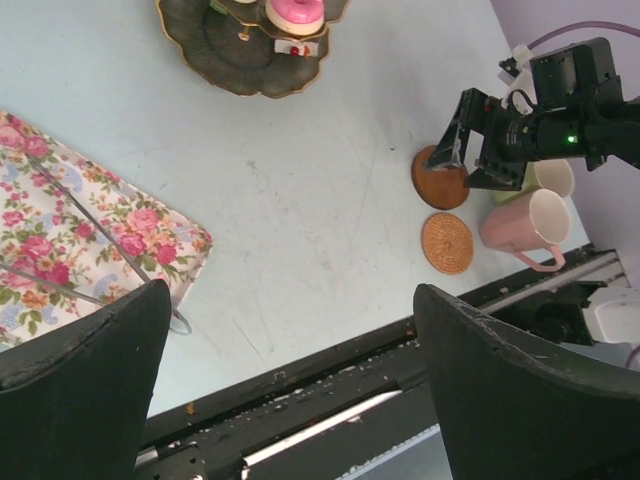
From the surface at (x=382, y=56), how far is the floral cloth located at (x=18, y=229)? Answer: 59.5 cm
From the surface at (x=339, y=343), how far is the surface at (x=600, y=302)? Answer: 32.9 cm
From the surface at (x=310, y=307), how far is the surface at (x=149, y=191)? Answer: 25.4 cm
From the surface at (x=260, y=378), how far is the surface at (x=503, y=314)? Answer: 40.6 cm
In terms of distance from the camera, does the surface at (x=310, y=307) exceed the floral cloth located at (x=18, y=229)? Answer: yes
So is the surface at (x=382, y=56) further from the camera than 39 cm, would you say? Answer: yes
